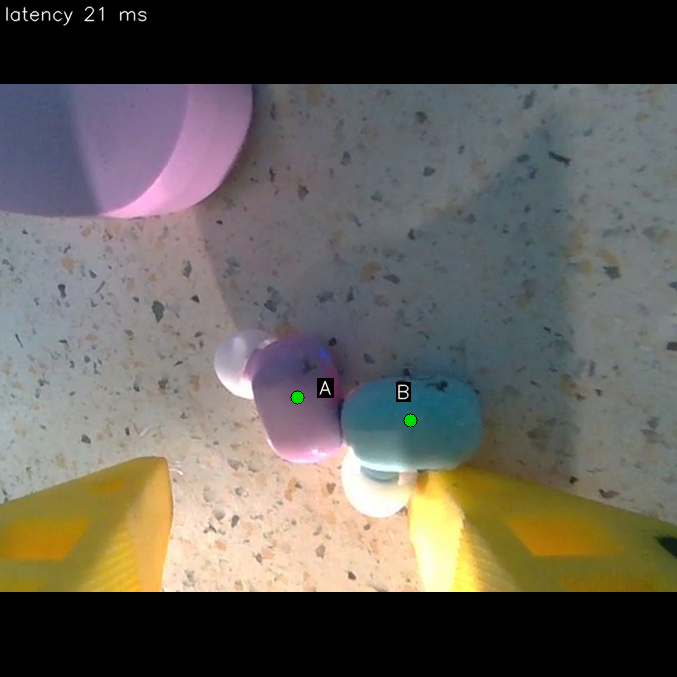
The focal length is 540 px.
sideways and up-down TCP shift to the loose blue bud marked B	right by 1.7 cm; up by 1.8 cm
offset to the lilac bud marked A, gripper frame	right by 0.1 cm; up by 1.7 cm; forward by 0.2 cm
